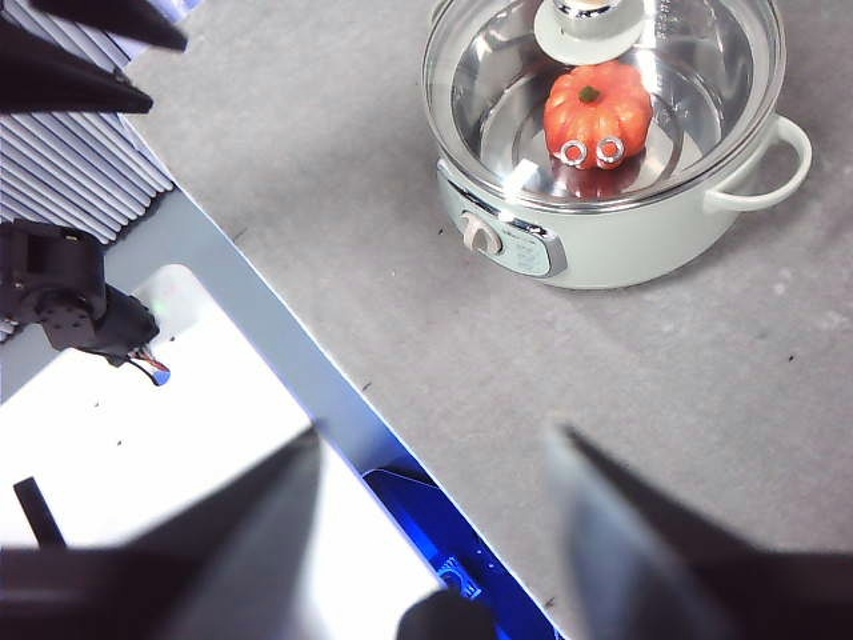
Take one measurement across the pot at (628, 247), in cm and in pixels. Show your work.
True size ~ 23.7 cm
Opposite edges: (437, 145), (811, 145)
Size in pixels = 811 - 437 = 374 px
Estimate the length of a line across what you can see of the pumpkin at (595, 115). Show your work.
True size ~ 7.8 cm
Opposite edges: (544, 115), (652, 115)
Size in pixels = 652 - 544 = 108 px
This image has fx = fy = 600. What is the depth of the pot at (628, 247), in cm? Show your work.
Depth = focal length * true size / size in pixels = 600 * 23.7 / 374 = 38.0 cm
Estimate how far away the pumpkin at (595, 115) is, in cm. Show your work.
Depth = focal length * true size / size in pixels = 600 * 7.8 / 108 = 43.3 cm
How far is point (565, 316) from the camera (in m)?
0.50
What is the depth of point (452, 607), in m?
0.24
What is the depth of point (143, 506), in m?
0.52
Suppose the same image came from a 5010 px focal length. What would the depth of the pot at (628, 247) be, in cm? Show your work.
Depth = focal length * true size / size in pixels = 5010 * 23.7 / 374 = 317.5 cm
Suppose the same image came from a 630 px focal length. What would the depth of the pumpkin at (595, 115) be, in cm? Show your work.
Depth = focal length * true size / size in pixels = 630 * 7.8 / 108 = 45.5 cm
